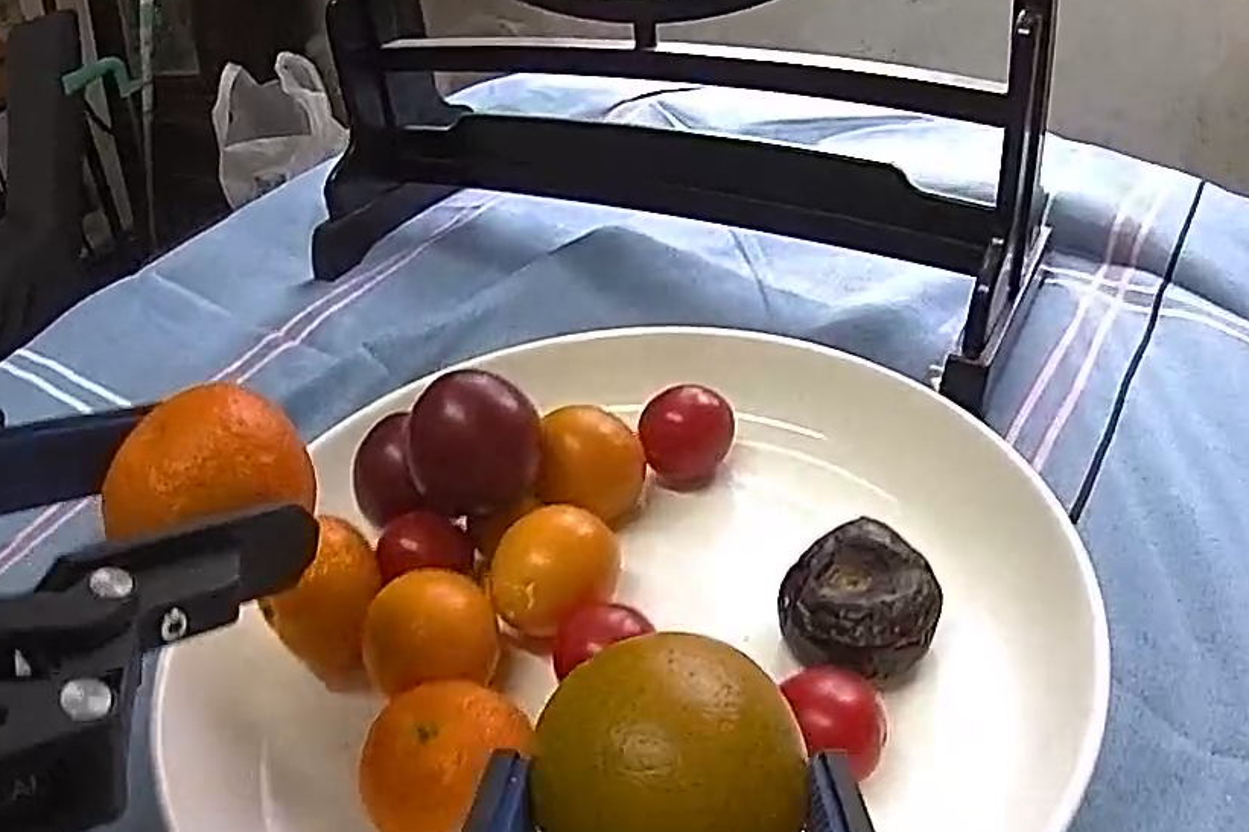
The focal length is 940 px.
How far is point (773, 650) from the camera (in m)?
0.257
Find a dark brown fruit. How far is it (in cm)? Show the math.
Pixel: (864, 598)
Endpoints: (802, 554), (920, 657)
Size in pixels = sqrt((920 - 802)**2 + (657 - 554)**2) = 157 px
True size ~ 4.2 cm
Depth = focal length * true size / size in pixels = 940 * 4.2 / 157 = 25.1 cm
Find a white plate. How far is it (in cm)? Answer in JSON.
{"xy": [1000, 723], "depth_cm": 22.2}
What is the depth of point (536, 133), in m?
0.438
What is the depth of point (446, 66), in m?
0.427
